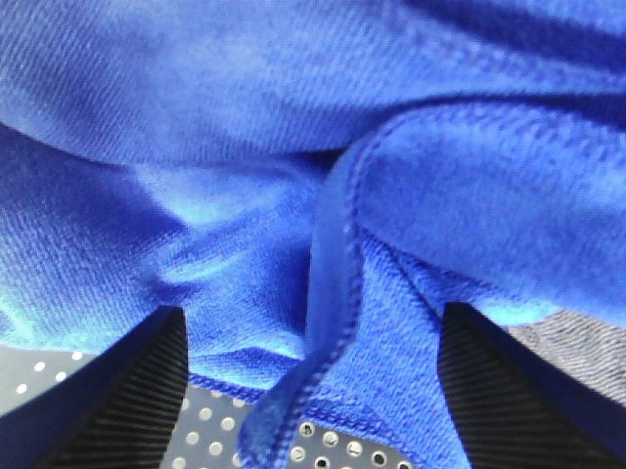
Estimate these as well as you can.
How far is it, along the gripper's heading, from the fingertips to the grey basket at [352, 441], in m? 0.049 meters along the approach axis.
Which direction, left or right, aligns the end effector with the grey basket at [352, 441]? Right, judging by the image.
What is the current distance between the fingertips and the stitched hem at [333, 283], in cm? 2.5 centimeters from the fingertips.
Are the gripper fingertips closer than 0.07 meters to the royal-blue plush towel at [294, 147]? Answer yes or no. yes
